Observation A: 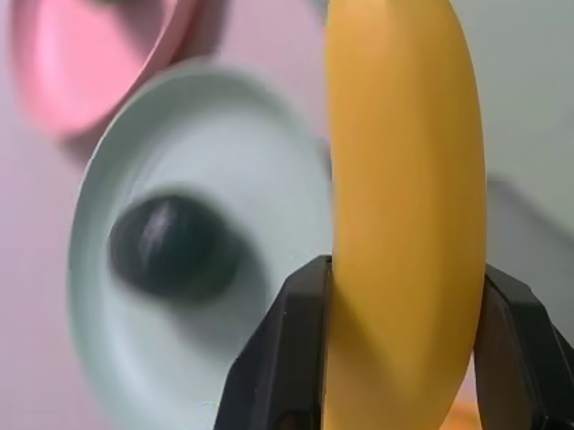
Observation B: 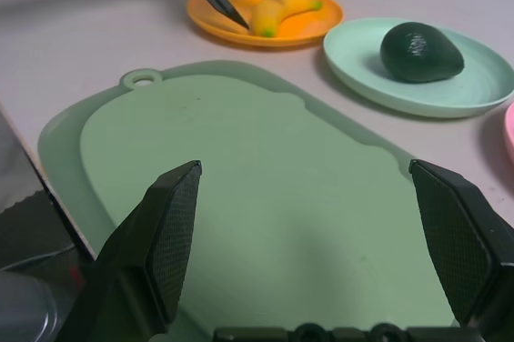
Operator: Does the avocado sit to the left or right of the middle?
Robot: right
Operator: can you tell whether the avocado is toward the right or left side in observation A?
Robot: left
